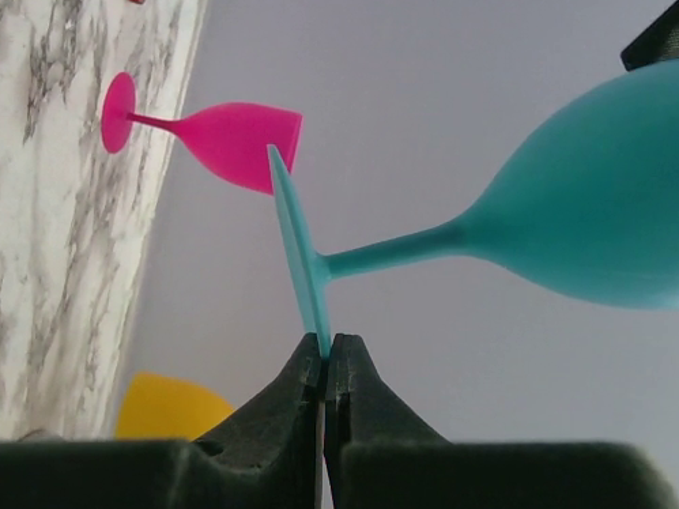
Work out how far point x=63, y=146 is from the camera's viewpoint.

41.1 cm

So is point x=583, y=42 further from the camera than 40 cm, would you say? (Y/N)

Y

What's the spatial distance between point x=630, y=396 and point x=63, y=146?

79.6 cm

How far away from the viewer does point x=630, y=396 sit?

77.5 cm

